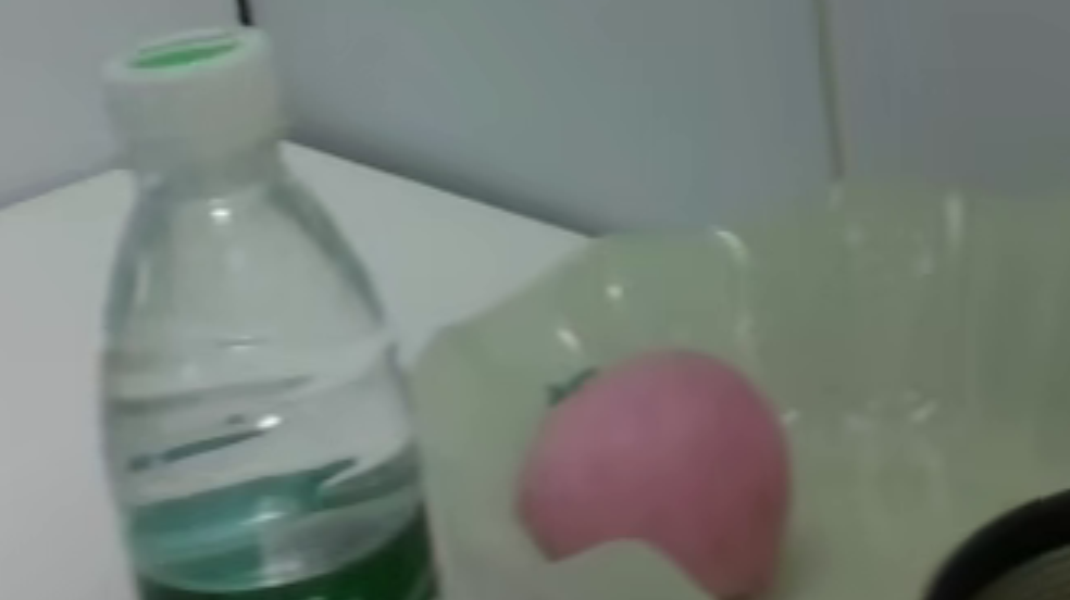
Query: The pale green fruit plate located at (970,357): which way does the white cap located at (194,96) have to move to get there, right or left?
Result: Right.
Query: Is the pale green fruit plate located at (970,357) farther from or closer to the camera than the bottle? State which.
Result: Farther.
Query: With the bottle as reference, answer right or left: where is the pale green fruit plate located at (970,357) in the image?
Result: Right.
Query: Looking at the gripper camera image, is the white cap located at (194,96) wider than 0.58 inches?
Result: Yep.
